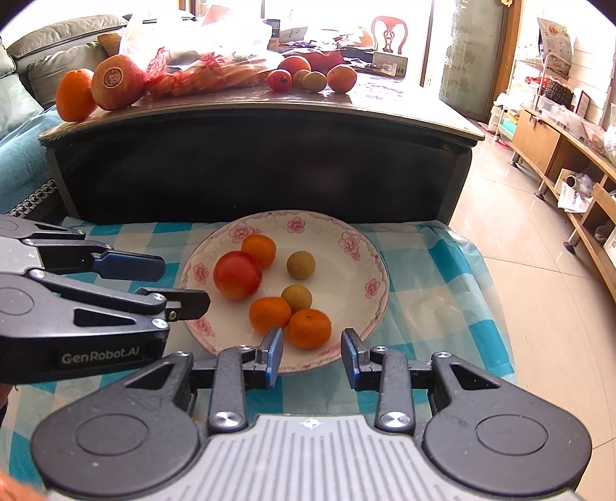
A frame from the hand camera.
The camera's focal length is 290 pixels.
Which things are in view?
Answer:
I can see a plate, oranges and other round fruit, a checkered cloth, a dark table, plastic bags, a sofa, a red chair, a wooden cabinet and black gripper parts.
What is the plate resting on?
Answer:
The plate is on a blue-and-white checkered cloth.
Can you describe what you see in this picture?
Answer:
A black gripper is in front of a flower-patterned plate of fruit on a blue-and-white checkered cloth, with a dark table holding more fruit behind it in a living room.
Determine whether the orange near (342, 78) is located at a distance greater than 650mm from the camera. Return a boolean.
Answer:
False
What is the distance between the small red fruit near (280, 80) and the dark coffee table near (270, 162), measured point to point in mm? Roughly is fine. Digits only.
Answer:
94
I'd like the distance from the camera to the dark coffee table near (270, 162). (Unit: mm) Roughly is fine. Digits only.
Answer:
278
